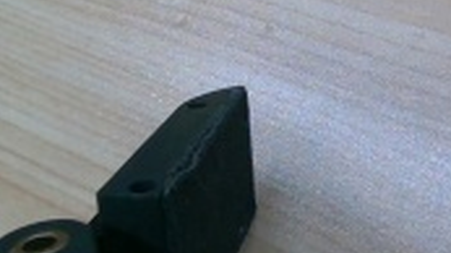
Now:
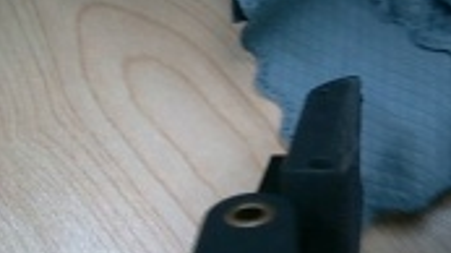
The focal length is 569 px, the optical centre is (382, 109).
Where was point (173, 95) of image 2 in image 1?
out of view
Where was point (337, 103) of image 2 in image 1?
on the gripper
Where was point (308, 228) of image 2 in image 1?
on the gripper
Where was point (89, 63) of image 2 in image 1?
out of view
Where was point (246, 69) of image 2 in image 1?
out of view
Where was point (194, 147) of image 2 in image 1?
out of view
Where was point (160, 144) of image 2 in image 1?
out of view
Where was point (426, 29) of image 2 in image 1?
out of view
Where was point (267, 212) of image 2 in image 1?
on the gripper
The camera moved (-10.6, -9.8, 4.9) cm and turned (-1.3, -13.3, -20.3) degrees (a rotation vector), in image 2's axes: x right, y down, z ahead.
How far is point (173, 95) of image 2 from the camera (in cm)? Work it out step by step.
Same point in image 1: out of view, so can't triangulate
Depth by eye ~ 12.5 cm
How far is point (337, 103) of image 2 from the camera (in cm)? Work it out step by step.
Same point in image 1: it moves with the camera, so can't triangulate
Depth by eye ~ 8.5 cm
